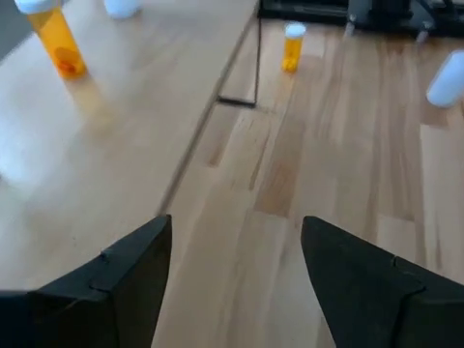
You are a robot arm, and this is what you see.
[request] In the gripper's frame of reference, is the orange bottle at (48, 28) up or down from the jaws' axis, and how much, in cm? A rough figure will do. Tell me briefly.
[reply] It's 8 cm up.
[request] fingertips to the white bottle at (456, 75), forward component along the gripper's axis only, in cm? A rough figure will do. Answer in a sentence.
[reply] For the fingertips to be even with the white bottle at (456, 75), the arm must advance 29 cm.
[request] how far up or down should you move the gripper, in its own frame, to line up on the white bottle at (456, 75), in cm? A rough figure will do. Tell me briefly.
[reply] Shift 4 cm up.
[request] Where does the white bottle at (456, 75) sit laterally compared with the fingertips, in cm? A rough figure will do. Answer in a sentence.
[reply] The horizontal offset in the image from the tool tip to the white bottle at (456, 75) is 27 cm to the right.
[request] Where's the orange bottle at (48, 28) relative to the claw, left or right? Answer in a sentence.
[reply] In this image, the orange bottle at (48, 28) sits on the gripper's left.
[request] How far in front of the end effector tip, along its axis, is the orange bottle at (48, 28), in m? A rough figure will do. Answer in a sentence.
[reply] The along-axis distance from the fingertips to the orange bottle at (48, 28) works out to 0.15 m.
